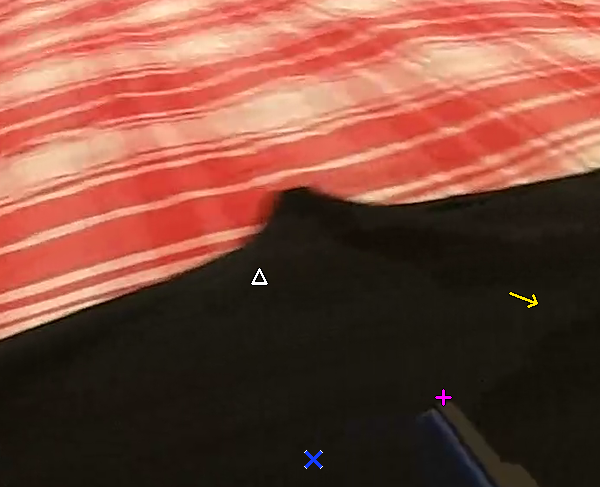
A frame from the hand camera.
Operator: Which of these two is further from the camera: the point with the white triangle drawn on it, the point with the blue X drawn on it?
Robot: The point with the white triangle drawn on it
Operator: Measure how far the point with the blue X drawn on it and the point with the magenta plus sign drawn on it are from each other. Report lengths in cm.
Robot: 4.9 centimetres
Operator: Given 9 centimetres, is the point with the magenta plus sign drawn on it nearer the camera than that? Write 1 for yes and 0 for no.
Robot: 0
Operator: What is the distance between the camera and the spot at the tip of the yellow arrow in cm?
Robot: 20.0 centimetres
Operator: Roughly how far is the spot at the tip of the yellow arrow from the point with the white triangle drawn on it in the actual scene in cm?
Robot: 11.5 centimetres
